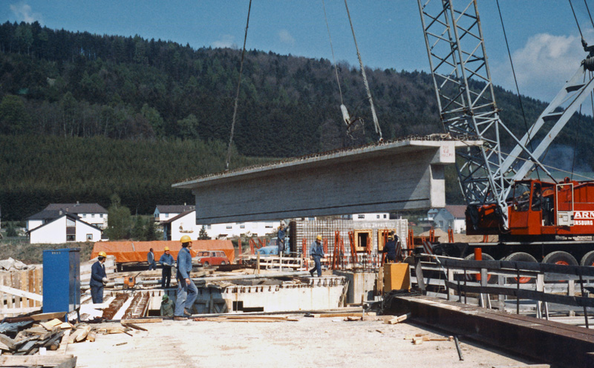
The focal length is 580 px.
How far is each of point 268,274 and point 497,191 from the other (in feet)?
34.5

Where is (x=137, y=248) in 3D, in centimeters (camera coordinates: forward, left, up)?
(4691, 1290, -526)

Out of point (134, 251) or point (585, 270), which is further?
point (134, 251)

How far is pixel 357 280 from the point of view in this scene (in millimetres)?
25672

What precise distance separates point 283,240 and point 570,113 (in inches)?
696

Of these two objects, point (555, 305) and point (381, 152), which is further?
point (381, 152)

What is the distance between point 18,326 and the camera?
10055mm

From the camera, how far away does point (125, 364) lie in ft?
26.1

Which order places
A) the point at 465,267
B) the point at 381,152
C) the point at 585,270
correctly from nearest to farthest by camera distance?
1. the point at 585,270
2. the point at 465,267
3. the point at 381,152

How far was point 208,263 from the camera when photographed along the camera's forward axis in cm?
4428

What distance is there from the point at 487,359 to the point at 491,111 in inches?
713

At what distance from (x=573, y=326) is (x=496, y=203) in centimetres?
1477

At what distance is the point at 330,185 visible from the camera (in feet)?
82.0

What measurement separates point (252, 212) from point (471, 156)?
471 inches

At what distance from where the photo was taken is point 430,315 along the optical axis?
10.8 meters

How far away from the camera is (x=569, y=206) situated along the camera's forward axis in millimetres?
19469

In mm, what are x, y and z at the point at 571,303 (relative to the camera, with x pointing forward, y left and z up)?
(8133, -3852, -1684)

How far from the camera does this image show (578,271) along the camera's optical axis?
318 inches

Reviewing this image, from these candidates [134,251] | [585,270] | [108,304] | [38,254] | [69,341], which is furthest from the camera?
[38,254]

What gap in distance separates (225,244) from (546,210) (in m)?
34.5

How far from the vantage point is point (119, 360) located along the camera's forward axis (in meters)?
8.18

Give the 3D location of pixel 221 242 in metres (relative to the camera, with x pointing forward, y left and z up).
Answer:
(51.12, 6.65, -5.21)

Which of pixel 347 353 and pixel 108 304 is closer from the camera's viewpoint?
pixel 347 353
